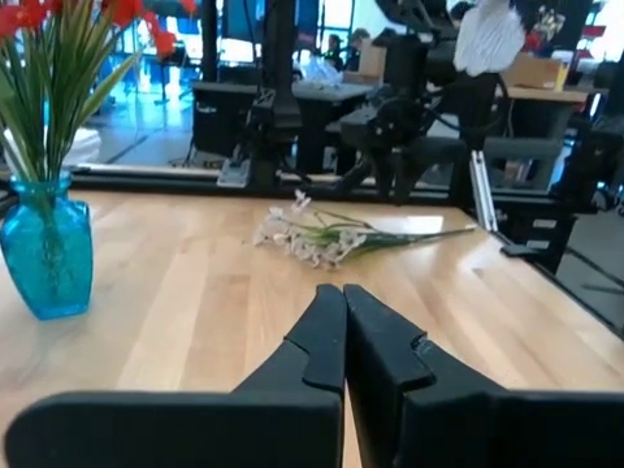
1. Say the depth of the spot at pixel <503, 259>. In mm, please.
591mm
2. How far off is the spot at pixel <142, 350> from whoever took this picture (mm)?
347mm
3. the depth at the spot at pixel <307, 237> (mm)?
568mm
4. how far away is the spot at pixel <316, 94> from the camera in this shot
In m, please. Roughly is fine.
1.31m
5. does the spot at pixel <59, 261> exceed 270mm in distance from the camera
yes
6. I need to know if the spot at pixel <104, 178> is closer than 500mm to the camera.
no
